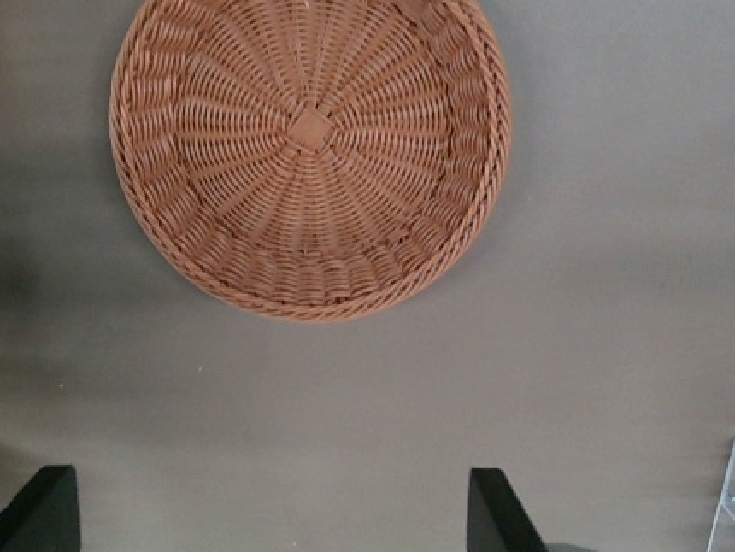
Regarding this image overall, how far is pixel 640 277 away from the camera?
0.578 meters

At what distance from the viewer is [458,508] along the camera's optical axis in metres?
0.656

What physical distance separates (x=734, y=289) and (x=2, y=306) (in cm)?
64.2

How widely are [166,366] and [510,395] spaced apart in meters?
0.316

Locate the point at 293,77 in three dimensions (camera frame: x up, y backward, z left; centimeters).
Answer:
(15.3, -50.6, 5.8)

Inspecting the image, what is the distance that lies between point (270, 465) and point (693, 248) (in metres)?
0.425

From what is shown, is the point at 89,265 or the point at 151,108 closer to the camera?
the point at 151,108

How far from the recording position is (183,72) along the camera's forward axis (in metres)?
0.503

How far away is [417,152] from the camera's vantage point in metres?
0.526

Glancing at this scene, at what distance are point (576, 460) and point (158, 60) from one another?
51.0cm

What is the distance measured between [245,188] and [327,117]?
8.9cm

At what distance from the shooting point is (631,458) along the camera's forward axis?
2.093ft

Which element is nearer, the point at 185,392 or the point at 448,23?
the point at 448,23

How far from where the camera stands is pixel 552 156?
54.1 cm

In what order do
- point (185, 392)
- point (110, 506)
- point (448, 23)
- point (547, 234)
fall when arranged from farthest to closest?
point (110, 506) > point (185, 392) > point (547, 234) > point (448, 23)

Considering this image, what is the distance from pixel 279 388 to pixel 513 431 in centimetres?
22.1

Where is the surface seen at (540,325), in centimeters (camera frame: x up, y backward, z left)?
(-4.3, -59.2, -15.1)

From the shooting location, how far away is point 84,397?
611 millimetres

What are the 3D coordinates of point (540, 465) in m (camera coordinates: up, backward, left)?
(-0.179, -0.640, -0.163)

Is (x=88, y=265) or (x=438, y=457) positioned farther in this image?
(x=438, y=457)

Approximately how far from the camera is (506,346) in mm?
598

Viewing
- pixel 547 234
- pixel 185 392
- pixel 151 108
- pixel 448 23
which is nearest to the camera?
pixel 448 23

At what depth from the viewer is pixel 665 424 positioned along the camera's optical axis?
0.626 m
